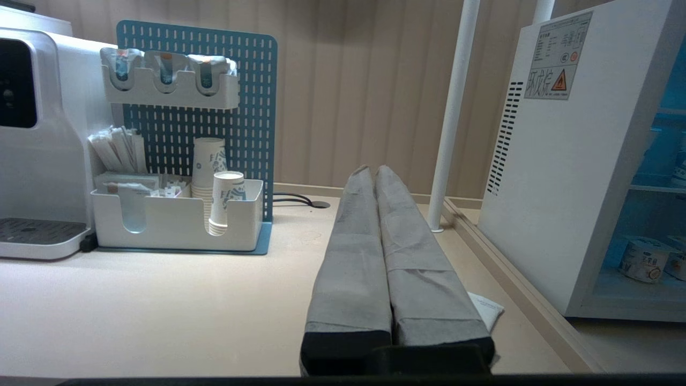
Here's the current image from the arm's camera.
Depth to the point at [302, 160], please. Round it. 101 cm
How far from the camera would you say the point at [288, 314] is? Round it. 50 cm
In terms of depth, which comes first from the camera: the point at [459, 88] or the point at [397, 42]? the point at [459, 88]
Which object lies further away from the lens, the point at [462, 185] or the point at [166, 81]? the point at [462, 185]
